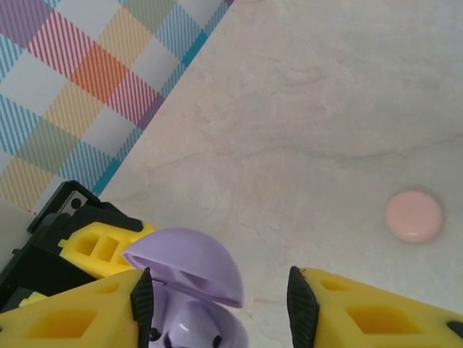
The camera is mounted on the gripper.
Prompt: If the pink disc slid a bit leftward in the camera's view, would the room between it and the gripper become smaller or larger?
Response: Smaller

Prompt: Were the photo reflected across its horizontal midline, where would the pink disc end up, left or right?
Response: Right

